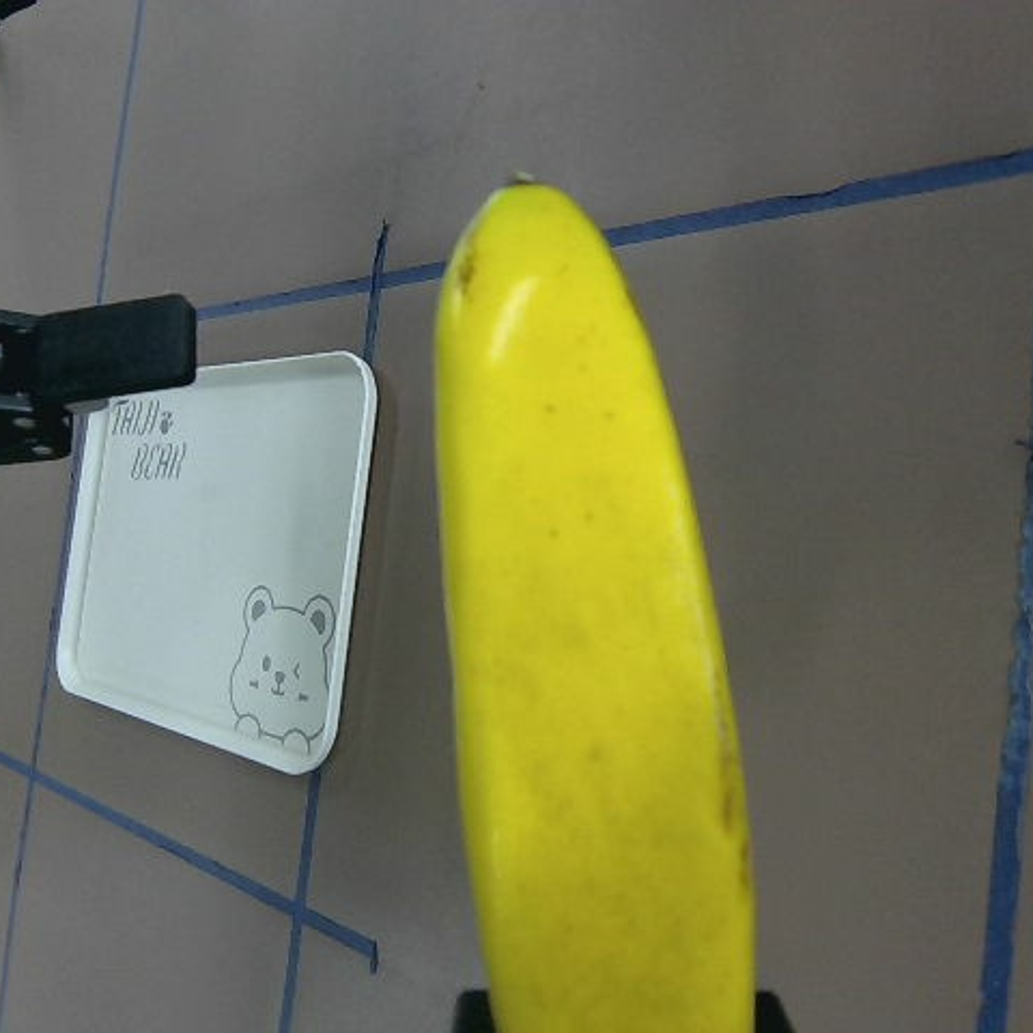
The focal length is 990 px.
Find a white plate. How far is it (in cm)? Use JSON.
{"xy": [220, 493], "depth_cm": 73.0}
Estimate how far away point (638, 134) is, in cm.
51.0
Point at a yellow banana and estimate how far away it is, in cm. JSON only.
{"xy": [599, 752], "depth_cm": 11.8}
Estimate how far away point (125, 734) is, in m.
0.781
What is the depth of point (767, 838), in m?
0.418
